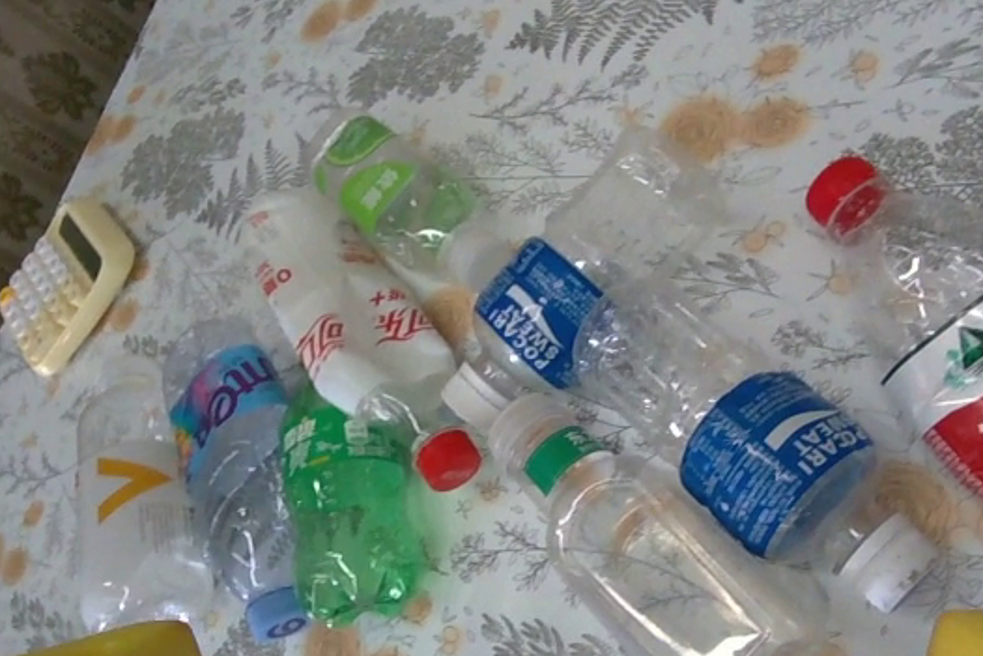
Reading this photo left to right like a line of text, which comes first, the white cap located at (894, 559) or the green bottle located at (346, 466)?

the green bottle

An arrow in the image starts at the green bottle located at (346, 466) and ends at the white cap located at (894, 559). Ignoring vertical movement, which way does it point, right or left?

right

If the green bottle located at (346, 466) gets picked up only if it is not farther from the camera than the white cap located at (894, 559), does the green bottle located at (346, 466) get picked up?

no

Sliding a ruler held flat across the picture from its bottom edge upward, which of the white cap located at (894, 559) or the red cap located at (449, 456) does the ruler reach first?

the white cap

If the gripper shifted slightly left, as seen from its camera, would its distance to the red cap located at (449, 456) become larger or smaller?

smaller

